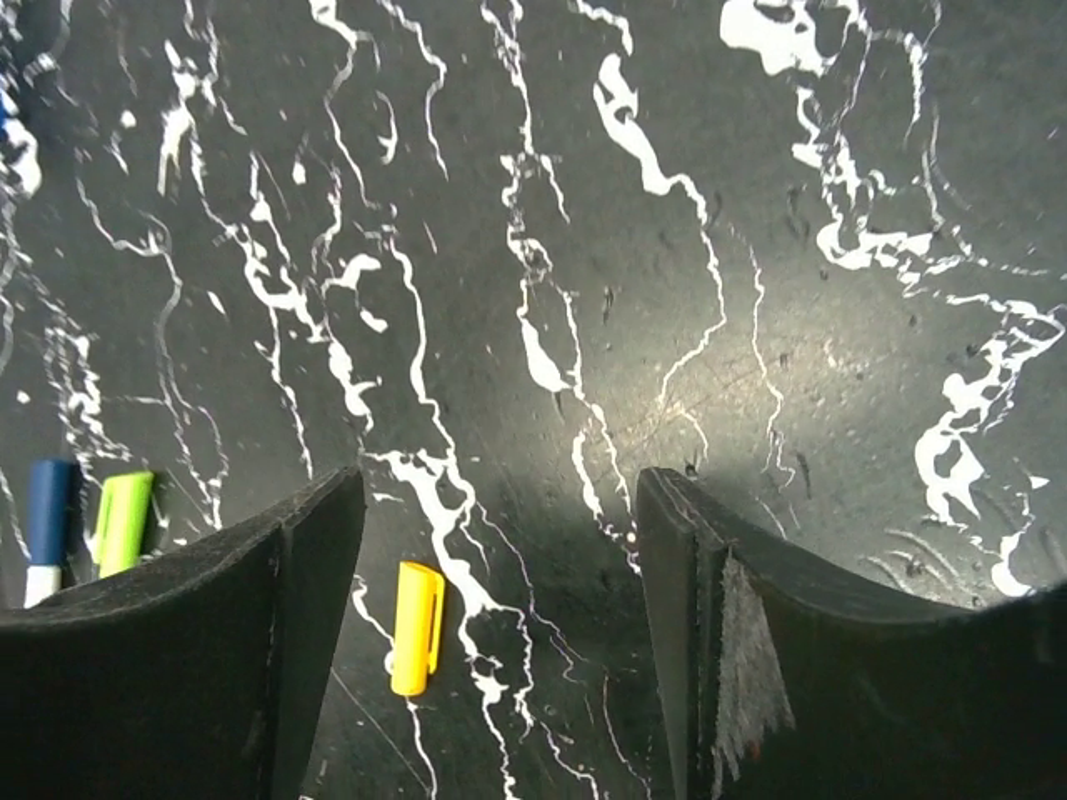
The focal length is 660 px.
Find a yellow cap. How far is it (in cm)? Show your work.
Location: (420, 587)
Opposite edges: (413, 694), (422, 565)
Span in pixels = sqrt((422 - 413)**2 + (694 - 565)**2) = 129 px
Actual span ~ 4.2 cm
Depth = focal length * actual span / span in pixels = 660 * 4.2 / 129 = 21.5 cm
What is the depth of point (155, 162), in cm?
26.8
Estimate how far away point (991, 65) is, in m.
0.191
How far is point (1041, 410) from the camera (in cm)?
18.1
